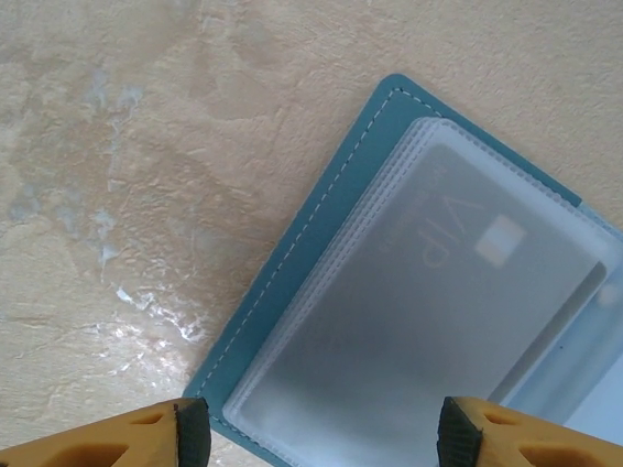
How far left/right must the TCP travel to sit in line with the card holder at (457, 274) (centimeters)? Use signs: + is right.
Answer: 3.3
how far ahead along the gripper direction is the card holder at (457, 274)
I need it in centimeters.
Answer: 2.7
